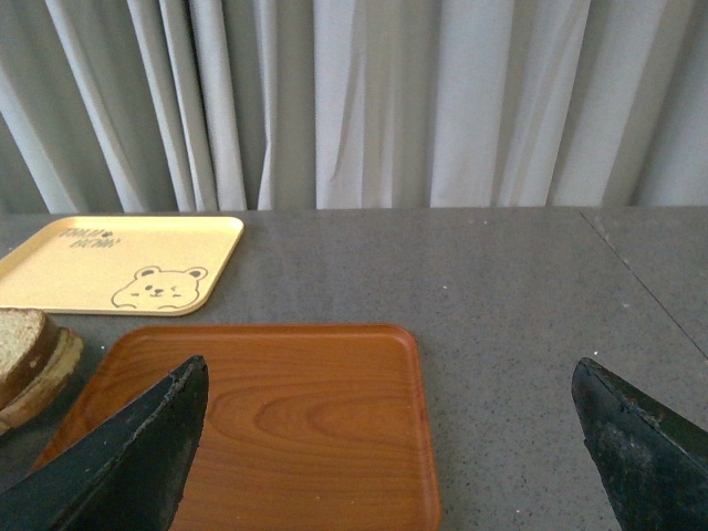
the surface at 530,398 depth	393 mm
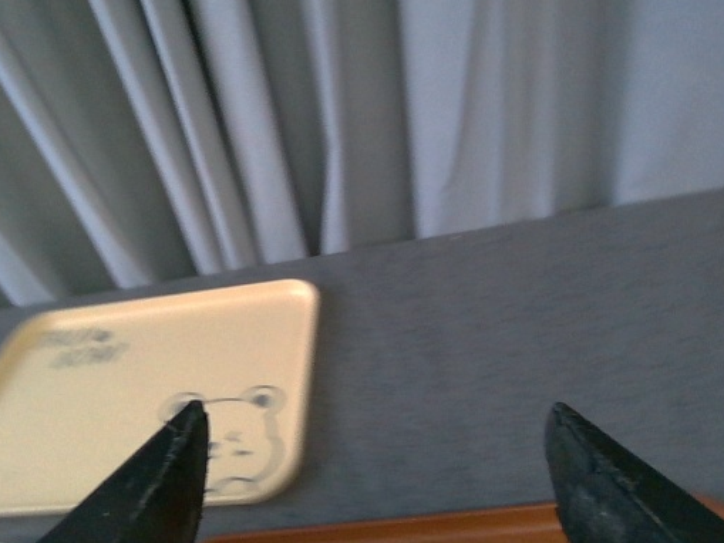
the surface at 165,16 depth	424 mm
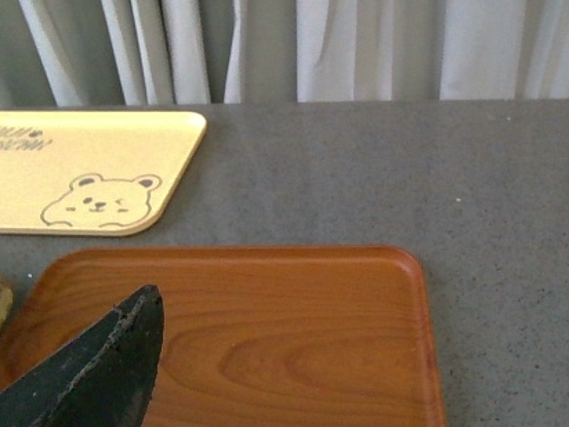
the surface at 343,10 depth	612 mm
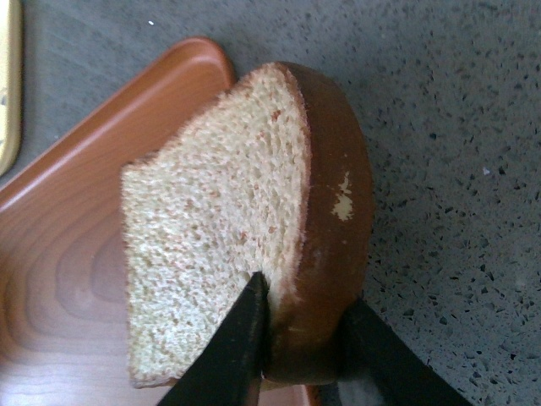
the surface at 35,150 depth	293 mm
